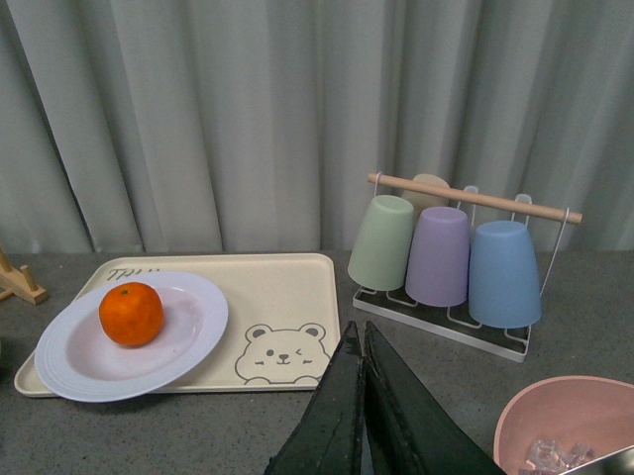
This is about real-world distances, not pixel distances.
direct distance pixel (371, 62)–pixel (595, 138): 0.365 m
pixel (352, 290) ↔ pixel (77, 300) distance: 0.387 m
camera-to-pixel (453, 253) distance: 0.453 m
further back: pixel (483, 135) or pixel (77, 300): pixel (483, 135)
